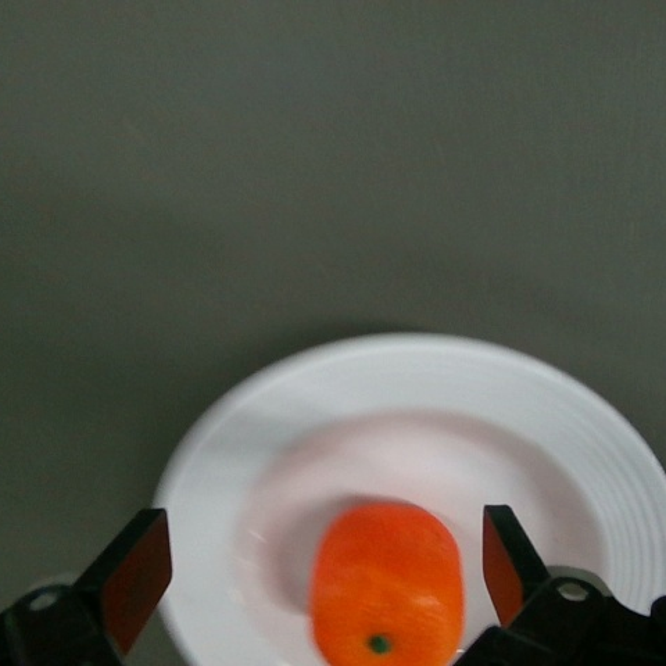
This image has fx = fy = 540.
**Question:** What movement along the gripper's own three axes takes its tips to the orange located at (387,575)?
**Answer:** right by 19 mm, down by 23 mm, forward by 22 mm

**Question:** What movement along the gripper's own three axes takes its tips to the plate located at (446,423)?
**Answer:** right by 44 mm, up by 23 mm, forward by 57 mm

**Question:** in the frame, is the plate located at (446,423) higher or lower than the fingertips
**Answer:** higher

